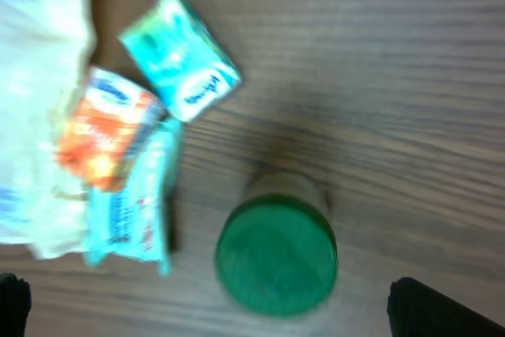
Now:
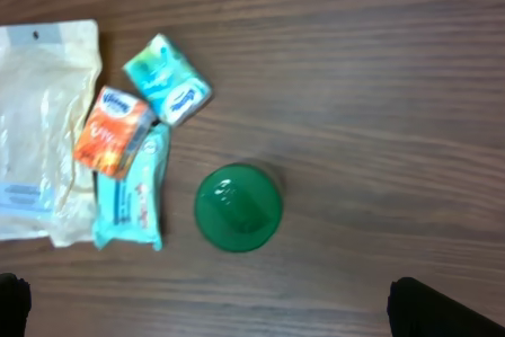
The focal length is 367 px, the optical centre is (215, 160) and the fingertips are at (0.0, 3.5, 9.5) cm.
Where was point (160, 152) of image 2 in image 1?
[170, 156]
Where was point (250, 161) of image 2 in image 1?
[290, 181]
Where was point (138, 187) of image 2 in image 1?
[140, 200]
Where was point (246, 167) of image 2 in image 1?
[288, 205]
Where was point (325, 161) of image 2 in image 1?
[388, 180]
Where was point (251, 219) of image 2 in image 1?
[293, 274]
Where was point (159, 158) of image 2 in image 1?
[168, 163]
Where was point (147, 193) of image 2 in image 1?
[152, 208]
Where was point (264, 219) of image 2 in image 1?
[315, 282]
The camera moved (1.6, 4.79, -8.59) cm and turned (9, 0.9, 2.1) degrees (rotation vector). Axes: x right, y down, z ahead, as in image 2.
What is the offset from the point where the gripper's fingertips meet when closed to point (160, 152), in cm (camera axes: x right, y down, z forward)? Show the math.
In image 1: (170, 156)
Lens distortion: small
Corrected for the turn = (170, 156) rotated by (-9, -0.9, -2.1) degrees = (165, 216)
Parallax in y = 216 − 152 = 64 px
Pixels from centre = 216 − 160 = 56 px
Depth = (focal length × move down − pixels from centre × move ahead) / parallax = (367 × 4.79 − 56 × (-8.59)) / 64 = (1757.93 − (-481.04)) / 64 = 2238.97 / 64 = 35.0 cm
Right of the camera = (x − centre x) × depth / focal length = (160 − 215) × 35.0 / 367 = -5.2 cm
Down from the camera = (y − centre y) × depth / focal length = (152 − 160) × 35.0 / 367 = -0.8 cm
From the fingertips = (right, down, depth) − fingertips = (-5.2, -0.8, 35.0) − (0.0, 3.5, 9.5) = (-5.2, -4.3, 25.5) cm
Between the fingers? no
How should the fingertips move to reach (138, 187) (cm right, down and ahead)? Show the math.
In image 1: (140, 200)
Lens distortion: small
Corrected for the turn = (140, 200) rotated by (-9, -0.9, -2.1) degrees = (134, 263)
Parallax in y = 263 − 187 = 76 px
Pixels from centre = 263 − 160 = 103 px
Depth = (focal length × move down − pixels from centre × move ahead) / parallax = (367 × 4.79 − 103 × (-8.59)) / 76 = (1757.93 − (-884.77)) / 76 = 2642.7 / 76 = 34.8 cm
Right of the camera = (x − centre x) × depth / focal length = (138 − 215) × 34.8 / 367 = -7.3 cm
Down from the camera = (y − centre y) × depth / focal length = (187 − 160) × 34.8 / 367 = 2.6 cm
From the fingertips = (right, down, depth) − fingertips = (-7.3, 2.6, 34.8) − (0.0, 3.5, 9.5) = (-7.3, -0.9, 25.3) cm
Between the fingers? no
